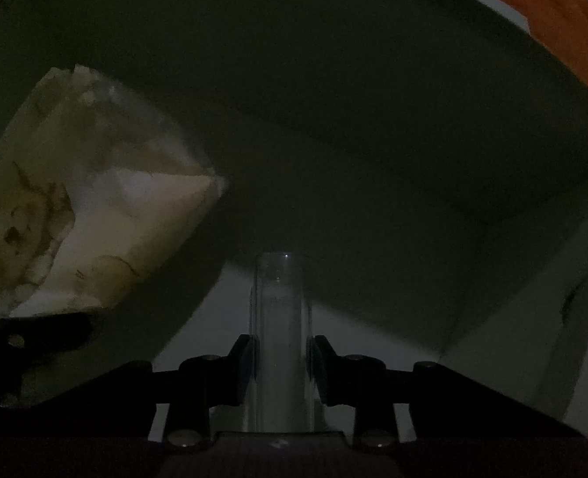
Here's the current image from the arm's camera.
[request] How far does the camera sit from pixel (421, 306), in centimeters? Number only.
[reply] 22.4
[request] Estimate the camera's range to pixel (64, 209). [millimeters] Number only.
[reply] 142
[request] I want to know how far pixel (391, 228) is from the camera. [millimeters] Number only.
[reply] 232
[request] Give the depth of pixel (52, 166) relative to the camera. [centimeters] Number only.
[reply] 13.1
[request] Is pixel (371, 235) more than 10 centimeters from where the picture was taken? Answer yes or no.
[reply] Yes.
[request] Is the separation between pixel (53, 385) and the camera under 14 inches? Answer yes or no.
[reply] Yes.
